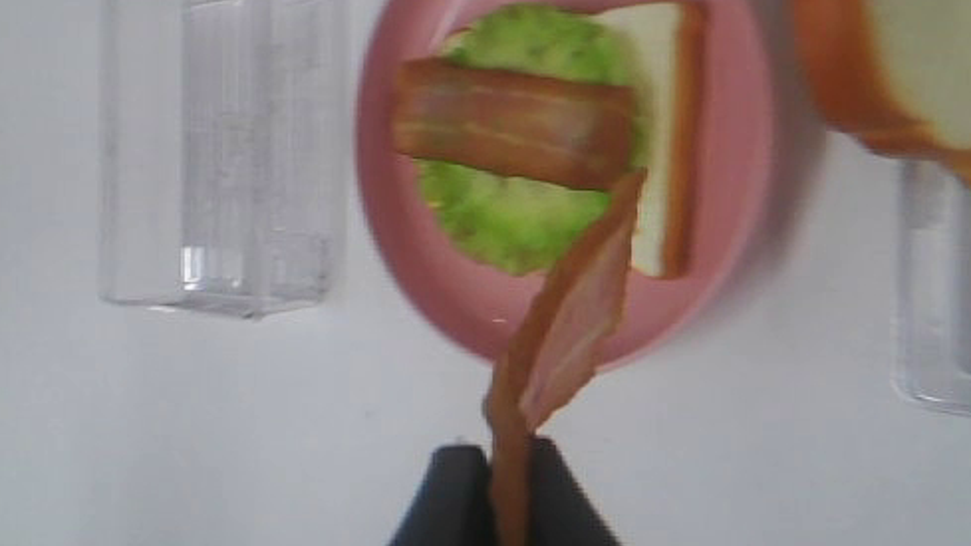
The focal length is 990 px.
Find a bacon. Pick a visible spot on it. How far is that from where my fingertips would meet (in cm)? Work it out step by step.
Where the fingertips would meet: pixel (477, 514), depth: about 12.0 cm
Bacon: pixel (501, 122), depth: about 41.2 cm
Ahead = object depth - fingertip depth = 41.2 - 12.0 = 29.2 cm
Right of the fingertips: about 1.1 cm
Down from the fingertips: about -8.7 cm
Total distance = sqrt(ahead^2 + right^2 + down^2) = sqrt(29.2^2 + 1.1^2 + (-8.7)^2) = 30.5 cm
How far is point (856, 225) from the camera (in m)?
0.365
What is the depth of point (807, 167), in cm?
37.6
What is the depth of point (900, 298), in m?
0.355
